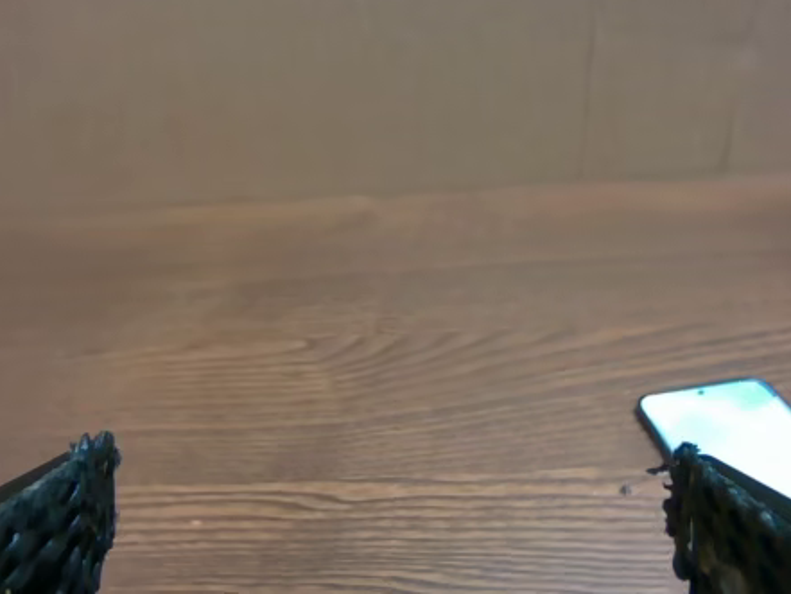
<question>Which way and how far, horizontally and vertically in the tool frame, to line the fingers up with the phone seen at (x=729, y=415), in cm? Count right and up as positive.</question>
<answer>(+17.7, -13.1)</answer>
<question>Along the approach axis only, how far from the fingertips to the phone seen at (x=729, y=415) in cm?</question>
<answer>17.3</answer>
